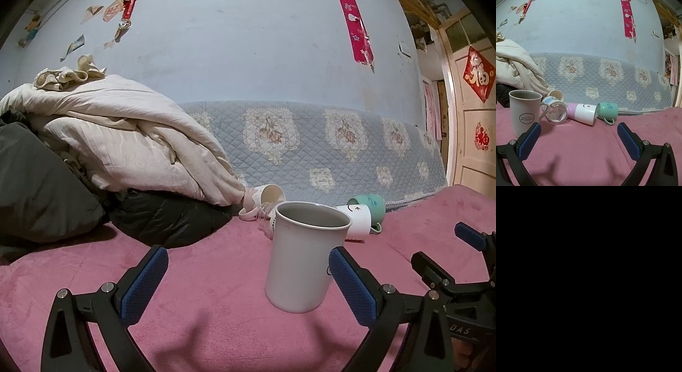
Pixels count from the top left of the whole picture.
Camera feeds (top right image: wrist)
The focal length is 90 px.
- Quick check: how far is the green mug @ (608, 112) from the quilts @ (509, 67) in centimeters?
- 53.0 cm
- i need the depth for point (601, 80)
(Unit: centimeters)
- 62.1 cm or so.
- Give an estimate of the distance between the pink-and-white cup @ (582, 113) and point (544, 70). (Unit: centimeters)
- It's about 48.5 cm.
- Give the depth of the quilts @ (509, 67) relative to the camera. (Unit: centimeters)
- It's 31.4 cm away.
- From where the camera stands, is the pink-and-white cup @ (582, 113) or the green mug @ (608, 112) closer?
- the pink-and-white cup
